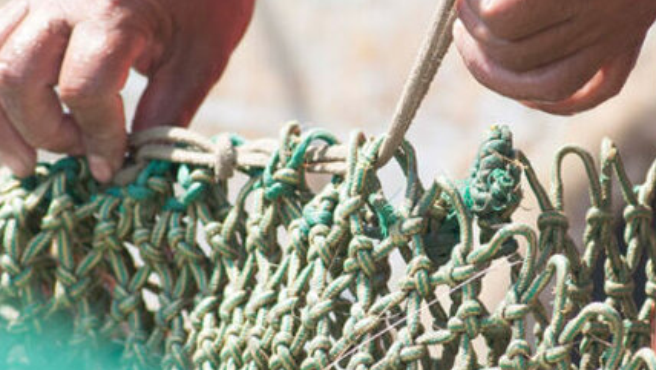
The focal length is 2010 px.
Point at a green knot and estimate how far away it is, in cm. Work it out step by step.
Pixel: (494, 180)
Opposite edges: (488, 226), (501, 126)
Size in pixels = √((501 − 488)² + (226 − 126)²) = 101 px
Physical size ≈ 5.3 cm
Distance from the camera = focal length × physical size / size in pixels = 2010 × 5.3 / 101 = 105.5 cm
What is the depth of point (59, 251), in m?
1.17
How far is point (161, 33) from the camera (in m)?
1.24
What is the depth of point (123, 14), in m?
1.20
